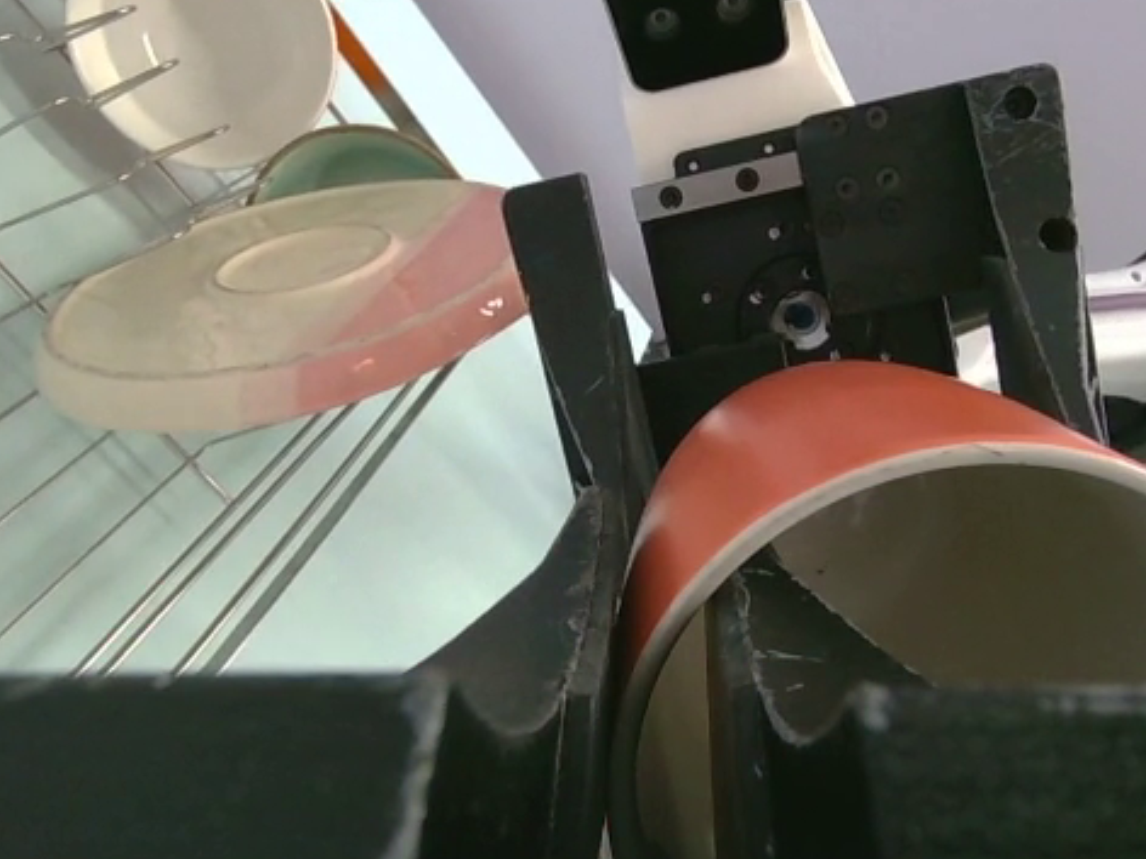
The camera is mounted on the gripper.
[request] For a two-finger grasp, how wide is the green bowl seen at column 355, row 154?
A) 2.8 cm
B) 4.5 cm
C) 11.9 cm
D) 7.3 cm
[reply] A
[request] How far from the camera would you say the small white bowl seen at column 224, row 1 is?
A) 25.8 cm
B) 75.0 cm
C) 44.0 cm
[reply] C
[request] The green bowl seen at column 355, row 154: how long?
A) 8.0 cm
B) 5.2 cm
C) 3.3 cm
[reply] A
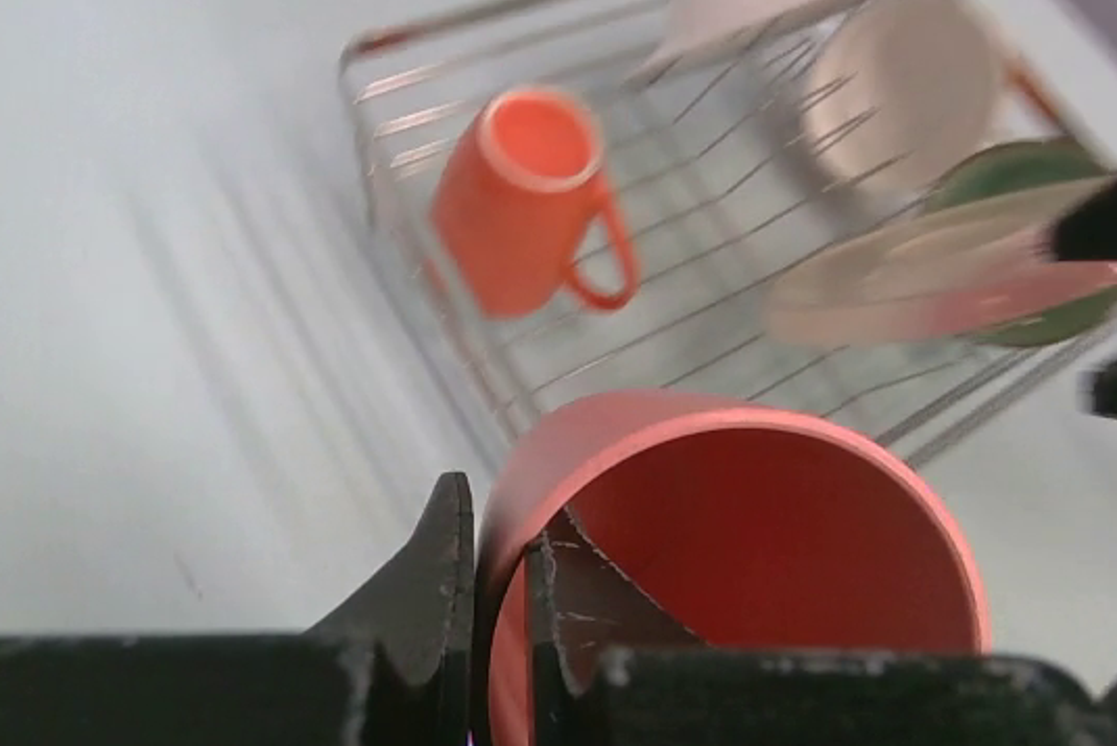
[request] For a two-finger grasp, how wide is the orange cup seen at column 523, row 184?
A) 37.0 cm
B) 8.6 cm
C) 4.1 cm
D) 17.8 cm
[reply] B
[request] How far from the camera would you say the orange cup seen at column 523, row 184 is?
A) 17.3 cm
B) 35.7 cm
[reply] B
